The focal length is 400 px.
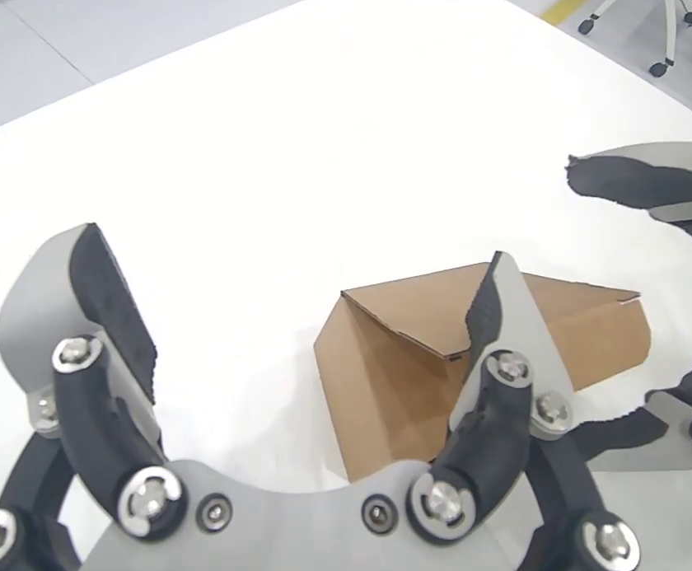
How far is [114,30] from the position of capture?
1.191 m

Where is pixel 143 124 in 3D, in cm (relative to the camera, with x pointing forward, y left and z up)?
(29.7, 16.8, 13.4)

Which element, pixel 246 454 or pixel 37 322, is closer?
pixel 37 322

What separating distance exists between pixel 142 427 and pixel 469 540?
0.217 ft

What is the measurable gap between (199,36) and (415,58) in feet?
3.915

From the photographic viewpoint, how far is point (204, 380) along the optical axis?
22.9 centimetres

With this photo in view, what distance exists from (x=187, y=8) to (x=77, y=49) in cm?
45.1

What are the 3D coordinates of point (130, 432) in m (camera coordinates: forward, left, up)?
(0.071, 0.040, -0.028)

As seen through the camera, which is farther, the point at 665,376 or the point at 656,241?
the point at 656,241

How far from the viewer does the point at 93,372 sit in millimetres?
73

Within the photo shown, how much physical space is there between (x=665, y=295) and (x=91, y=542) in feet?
1.427

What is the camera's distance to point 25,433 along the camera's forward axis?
192mm

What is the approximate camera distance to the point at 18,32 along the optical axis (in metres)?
1.095

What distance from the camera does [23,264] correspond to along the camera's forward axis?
0.741 feet

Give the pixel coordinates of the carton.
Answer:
[393, 378]

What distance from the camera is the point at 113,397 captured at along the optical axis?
7.4 cm

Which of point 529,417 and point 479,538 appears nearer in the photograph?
point 479,538

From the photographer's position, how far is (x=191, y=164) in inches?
11.44
